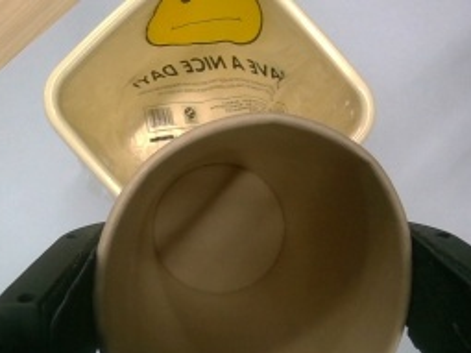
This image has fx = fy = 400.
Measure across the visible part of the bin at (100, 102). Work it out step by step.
True size ≈ 17.5 cm
Edges: (46, 113), (337, 50)
Size in pixels = √((337 - 46)² + (113 - 50)²) = 298 px
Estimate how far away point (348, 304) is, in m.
0.097
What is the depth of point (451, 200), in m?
0.403
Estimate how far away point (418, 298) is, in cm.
8.3
